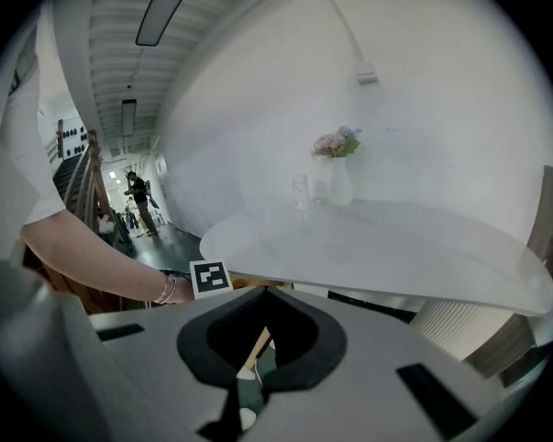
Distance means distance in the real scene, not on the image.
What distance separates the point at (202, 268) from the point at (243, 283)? 34cm
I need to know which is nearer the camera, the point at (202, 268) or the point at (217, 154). the point at (202, 268)
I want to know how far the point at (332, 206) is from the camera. 57cm
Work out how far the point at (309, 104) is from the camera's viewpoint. 57cm
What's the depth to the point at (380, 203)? 53cm
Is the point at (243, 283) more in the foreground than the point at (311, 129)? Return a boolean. true
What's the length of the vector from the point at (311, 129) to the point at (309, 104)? 13cm
